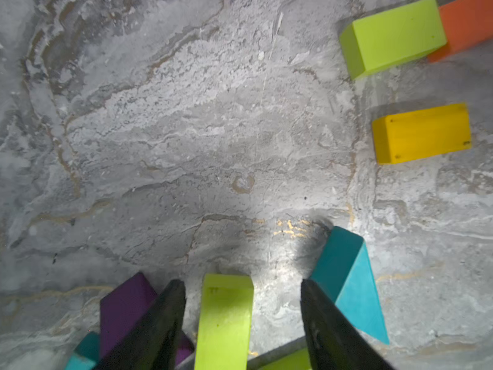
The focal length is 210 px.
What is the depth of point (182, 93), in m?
0.128
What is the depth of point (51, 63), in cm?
12.0
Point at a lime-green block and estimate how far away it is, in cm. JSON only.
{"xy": [394, 36], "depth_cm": 12.9}
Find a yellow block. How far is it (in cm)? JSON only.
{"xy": [419, 134], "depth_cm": 13.0}
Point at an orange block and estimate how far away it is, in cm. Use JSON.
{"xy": [474, 21], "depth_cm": 13.5}
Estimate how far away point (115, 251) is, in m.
0.125
